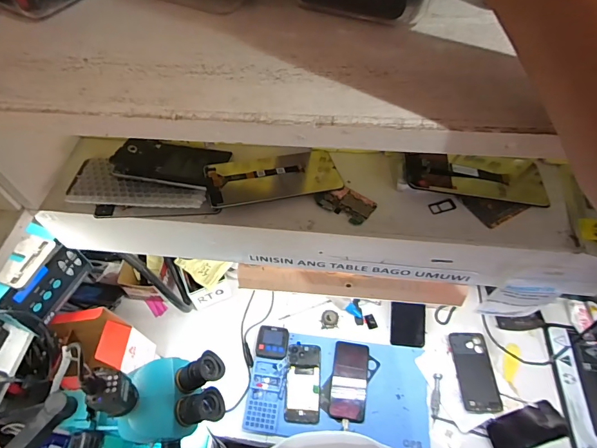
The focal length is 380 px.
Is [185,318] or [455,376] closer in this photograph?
[455,376]

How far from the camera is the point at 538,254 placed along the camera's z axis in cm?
42.6

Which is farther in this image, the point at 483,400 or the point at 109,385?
the point at 483,400

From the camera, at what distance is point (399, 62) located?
0.239 metres

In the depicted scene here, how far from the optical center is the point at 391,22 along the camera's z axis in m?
0.264

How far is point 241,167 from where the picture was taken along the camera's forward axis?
0.535 metres

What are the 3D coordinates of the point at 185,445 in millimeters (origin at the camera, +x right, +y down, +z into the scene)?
(-234, 456, 751)

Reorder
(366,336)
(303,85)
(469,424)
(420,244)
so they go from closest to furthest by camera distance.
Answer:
1. (303,85)
2. (420,244)
3. (469,424)
4. (366,336)

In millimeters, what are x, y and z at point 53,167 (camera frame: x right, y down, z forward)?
(-320, -73, 484)

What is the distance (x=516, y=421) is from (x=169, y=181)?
0.817m

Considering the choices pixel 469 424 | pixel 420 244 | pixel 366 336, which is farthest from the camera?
pixel 366 336

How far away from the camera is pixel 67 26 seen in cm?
27.7

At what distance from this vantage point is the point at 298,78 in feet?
0.766

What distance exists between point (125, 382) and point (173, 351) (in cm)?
36.7

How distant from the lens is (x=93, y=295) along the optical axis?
0.923 m

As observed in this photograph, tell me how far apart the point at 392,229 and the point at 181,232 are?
0.290 m

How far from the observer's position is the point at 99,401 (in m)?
0.487

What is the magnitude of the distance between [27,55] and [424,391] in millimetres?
873

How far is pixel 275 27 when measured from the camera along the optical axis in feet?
0.880

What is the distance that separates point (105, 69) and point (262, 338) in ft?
2.321

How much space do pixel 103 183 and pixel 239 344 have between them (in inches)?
21.43

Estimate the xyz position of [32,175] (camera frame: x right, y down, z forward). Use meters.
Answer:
(-0.327, -0.059, 0.454)
